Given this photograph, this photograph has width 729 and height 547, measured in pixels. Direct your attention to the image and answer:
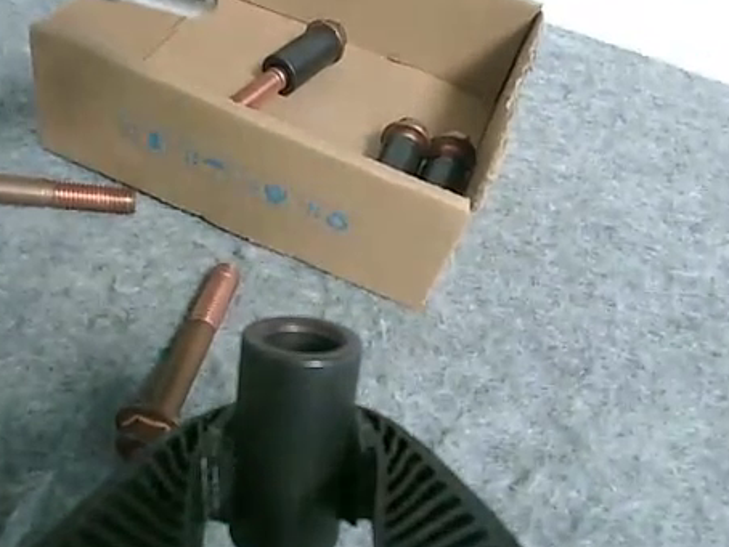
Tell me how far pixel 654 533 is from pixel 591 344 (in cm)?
6.9

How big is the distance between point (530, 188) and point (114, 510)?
25.9cm

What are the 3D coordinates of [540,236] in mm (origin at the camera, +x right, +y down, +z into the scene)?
(71, -15, 298)

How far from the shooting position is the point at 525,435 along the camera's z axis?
232 mm

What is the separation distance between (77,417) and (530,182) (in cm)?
21.2

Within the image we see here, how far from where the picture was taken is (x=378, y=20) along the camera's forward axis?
1.136ft

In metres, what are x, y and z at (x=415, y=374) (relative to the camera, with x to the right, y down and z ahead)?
(0.017, 0.033, 0.237)

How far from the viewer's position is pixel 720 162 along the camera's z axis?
1.206 feet

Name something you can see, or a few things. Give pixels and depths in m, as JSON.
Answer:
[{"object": "black sleeve", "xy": [296, 432], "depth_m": 0.109}]

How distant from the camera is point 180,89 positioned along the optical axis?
0.729ft

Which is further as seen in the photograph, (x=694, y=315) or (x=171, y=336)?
(x=694, y=315)

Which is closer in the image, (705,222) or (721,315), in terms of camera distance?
(721,315)

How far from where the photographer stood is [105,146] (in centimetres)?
24.9

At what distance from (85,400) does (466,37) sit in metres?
0.235

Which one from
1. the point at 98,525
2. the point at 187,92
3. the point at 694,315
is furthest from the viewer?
the point at 694,315

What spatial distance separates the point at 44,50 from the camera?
22.9 cm

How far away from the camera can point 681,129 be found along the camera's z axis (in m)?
0.380

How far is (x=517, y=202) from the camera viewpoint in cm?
30.9
